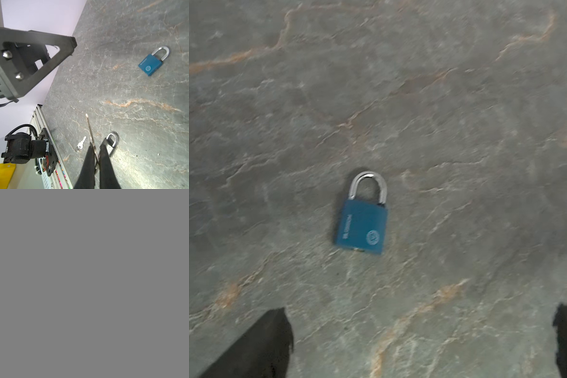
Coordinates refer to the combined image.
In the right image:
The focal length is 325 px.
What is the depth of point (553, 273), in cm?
32.6
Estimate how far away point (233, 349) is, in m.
0.075
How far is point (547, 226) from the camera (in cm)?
34.5
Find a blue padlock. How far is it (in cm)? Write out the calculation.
Pixel: (362, 222)
Opposite edges: (358, 249), (371, 171)
Span in pixels = √((371 − 358)² + (249 − 171)²) = 79 px
True span ≈ 6.4 cm
Distance from the camera = focal length × true span / span in pixels = 325 × 6.4 / 79 = 26.3 cm
